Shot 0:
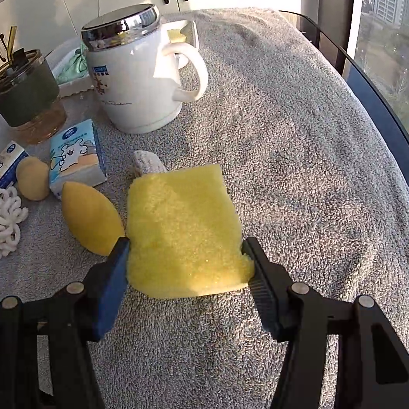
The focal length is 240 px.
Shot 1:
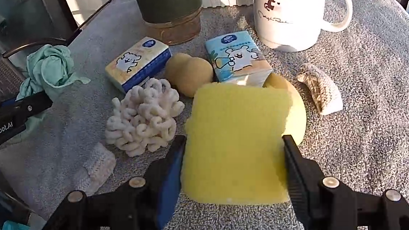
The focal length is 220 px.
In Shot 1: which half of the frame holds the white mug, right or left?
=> Right.
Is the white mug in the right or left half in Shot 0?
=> Left.
